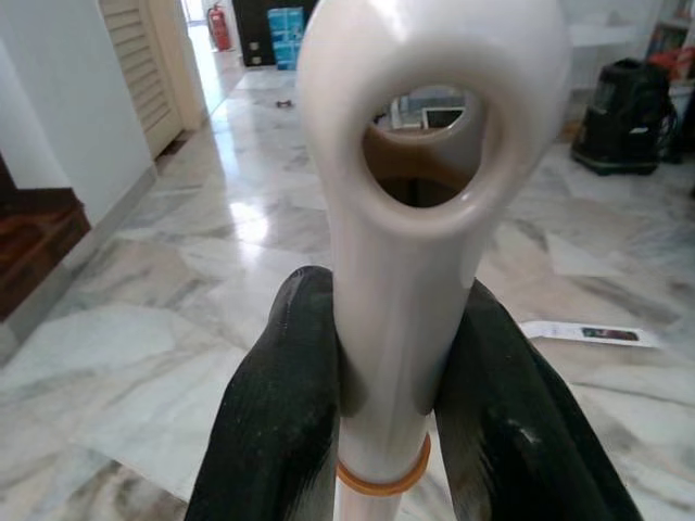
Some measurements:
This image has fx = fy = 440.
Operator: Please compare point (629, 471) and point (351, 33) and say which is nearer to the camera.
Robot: Point (351, 33).
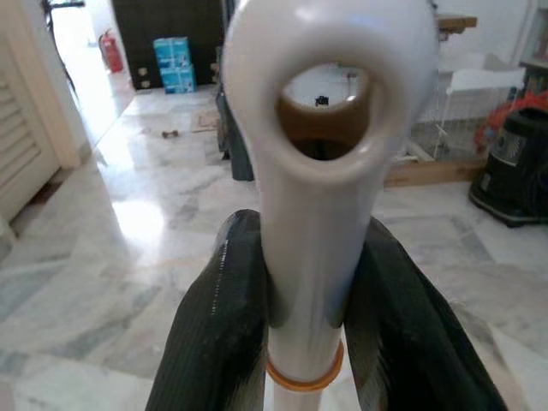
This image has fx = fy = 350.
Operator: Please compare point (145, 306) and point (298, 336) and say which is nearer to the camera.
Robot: Point (298, 336).
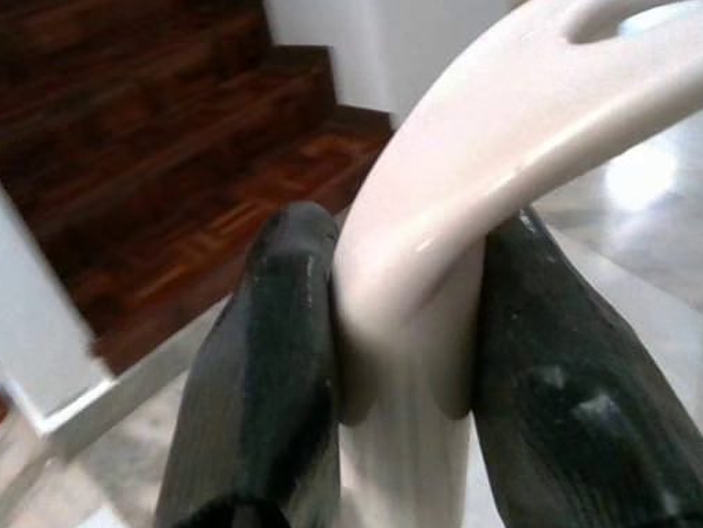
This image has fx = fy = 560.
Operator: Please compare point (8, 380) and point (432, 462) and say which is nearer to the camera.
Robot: Point (432, 462).
